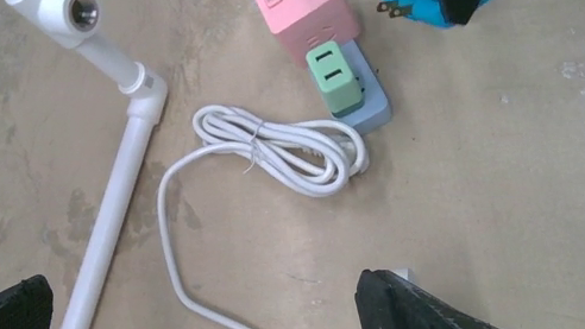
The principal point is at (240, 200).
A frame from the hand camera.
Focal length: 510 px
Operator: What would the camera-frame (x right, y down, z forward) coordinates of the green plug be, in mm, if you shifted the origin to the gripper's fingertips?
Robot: (73, -116, 217)
